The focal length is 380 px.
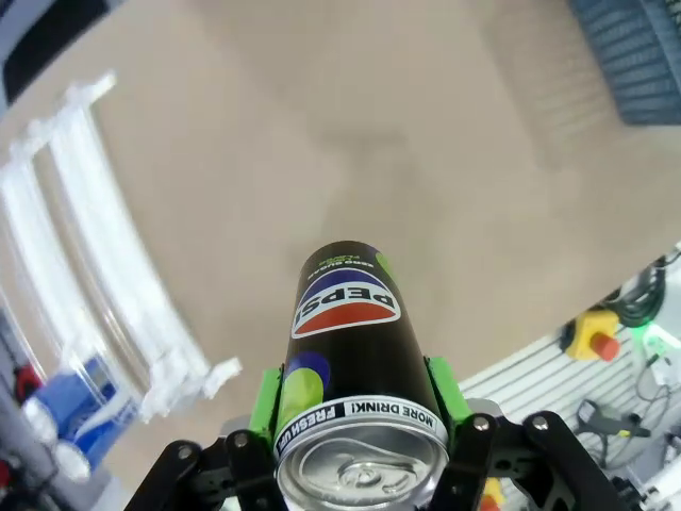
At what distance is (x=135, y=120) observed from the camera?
0.357m

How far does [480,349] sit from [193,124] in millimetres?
408

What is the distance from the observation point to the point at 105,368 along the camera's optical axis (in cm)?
40.7

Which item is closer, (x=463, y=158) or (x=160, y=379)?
(x=463, y=158)

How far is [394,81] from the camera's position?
1.174ft

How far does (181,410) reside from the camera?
438 millimetres

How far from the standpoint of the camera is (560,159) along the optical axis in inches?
14.89

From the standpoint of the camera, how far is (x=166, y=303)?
39.7 cm

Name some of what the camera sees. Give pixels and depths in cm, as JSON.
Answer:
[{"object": "dispenser rails", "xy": [97, 266], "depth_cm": 38.7}, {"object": "black can", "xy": [347, 340], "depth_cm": 12.5}]

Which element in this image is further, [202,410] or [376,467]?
[202,410]

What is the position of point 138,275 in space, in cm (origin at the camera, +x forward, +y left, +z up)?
(39.0, 23.5, 0.0)

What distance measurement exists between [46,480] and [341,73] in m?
2.618

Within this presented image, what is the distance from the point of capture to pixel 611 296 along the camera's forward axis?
535mm

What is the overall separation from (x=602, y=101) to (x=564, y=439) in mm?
450

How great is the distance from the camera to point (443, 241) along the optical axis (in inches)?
15.62

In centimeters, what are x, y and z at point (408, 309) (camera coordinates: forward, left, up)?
(41.3, -6.5, -3.7)

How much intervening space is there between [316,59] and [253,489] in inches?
15.07
